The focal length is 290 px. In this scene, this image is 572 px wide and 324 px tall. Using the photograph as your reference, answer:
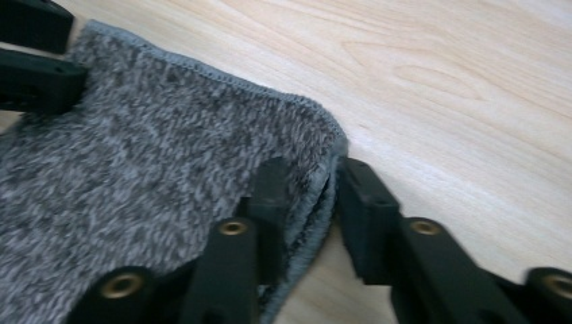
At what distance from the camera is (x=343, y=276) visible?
0.347 ft

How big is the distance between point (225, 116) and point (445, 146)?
8.6 cm

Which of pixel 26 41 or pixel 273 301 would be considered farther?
pixel 26 41

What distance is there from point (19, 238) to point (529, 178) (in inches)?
7.15

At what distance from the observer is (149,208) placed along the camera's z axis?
0.315ft

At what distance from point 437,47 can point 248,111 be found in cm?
9.1

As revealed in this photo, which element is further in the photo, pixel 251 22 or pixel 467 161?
pixel 251 22

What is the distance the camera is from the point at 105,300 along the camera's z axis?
53mm

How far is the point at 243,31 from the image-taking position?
0.14 m

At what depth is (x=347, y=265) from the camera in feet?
0.35

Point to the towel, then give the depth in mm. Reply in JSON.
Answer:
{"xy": [135, 168], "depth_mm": 100}

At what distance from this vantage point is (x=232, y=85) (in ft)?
0.36

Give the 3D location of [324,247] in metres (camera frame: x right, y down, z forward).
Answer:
(0.013, 0.029, 0.097)

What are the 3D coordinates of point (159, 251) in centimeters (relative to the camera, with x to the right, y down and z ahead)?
(-3.9, 2.8, 9.2)

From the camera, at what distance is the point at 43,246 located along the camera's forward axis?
9.5cm

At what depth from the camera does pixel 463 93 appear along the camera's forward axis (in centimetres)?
12.2

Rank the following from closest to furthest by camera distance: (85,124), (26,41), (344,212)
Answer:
1. (344,212)
2. (85,124)
3. (26,41)

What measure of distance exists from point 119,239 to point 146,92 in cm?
5.5
